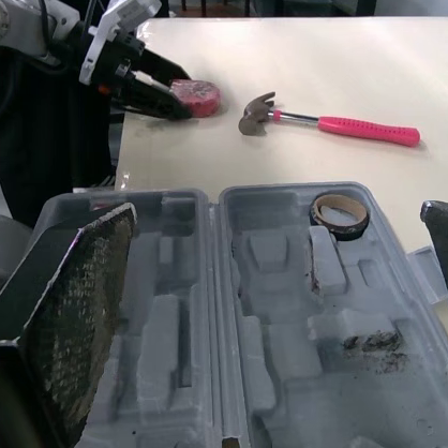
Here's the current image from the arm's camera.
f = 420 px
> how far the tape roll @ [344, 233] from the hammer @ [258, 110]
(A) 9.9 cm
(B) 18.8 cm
(B) 18.8 cm
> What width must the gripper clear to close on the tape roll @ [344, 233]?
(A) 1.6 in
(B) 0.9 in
(A) 1.6 in
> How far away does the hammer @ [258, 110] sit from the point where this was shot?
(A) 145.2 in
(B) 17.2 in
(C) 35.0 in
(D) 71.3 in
(B) 17.2 in
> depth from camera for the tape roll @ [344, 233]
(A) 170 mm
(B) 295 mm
(B) 295 mm
